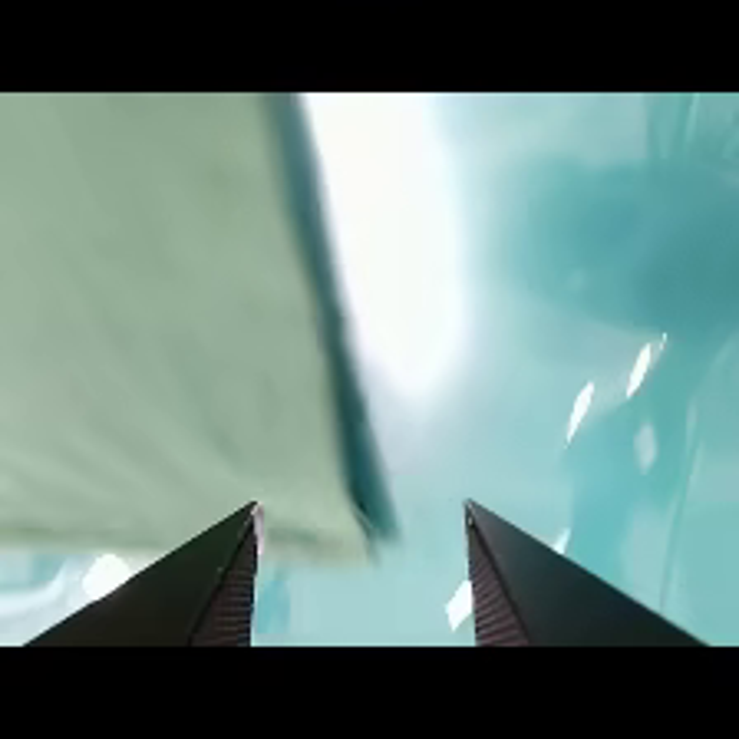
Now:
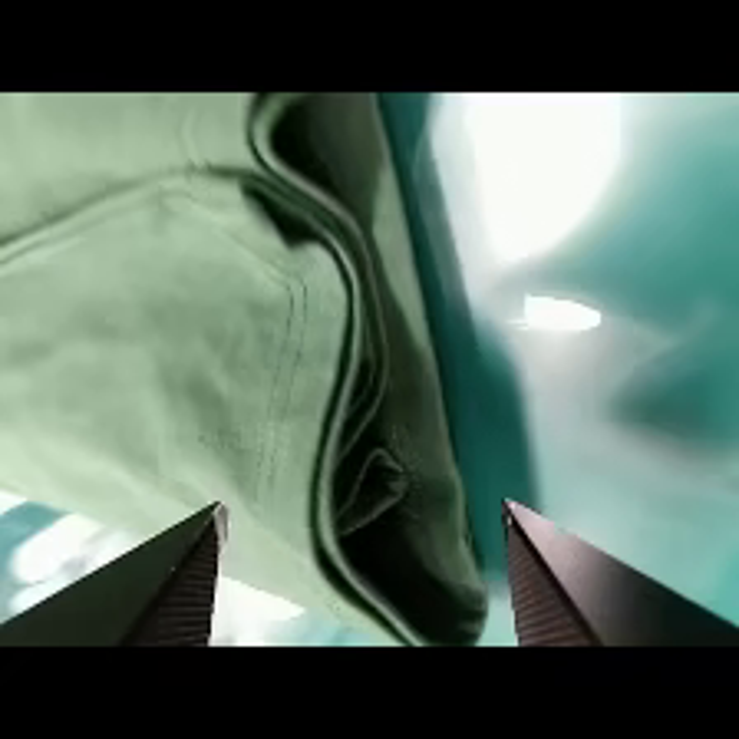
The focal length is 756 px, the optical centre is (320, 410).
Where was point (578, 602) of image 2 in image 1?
on the gripper
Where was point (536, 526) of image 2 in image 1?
on the gripper
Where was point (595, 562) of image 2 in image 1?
on the gripper
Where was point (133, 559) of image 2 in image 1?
on the gripper
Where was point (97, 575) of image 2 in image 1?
on the gripper
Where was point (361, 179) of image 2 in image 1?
out of view
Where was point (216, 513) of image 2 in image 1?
on the gripper
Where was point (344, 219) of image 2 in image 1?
out of view
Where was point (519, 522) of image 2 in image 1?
on the gripper
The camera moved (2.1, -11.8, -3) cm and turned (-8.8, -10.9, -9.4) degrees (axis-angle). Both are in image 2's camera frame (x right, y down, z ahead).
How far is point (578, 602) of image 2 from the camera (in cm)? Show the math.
Same point in image 1: it moves with the camera, so can't triangulate
Depth ≈ 12.4 cm
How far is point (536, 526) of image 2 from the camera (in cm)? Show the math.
Same point in image 1: it moves with the camera, so can't triangulate
Depth ≈ 15.2 cm
